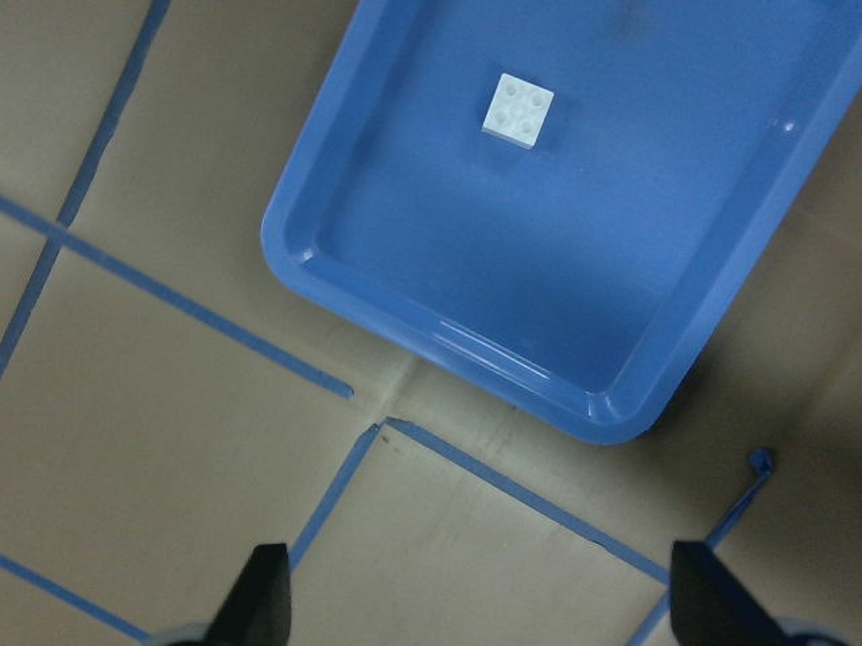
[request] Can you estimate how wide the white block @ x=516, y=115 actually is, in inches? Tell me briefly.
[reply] The width of the white block @ x=516, y=115 is 1.2 in.
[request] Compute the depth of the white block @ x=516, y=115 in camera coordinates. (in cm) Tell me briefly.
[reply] Measured from the camera, the white block @ x=516, y=115 is 33.8 cm away.
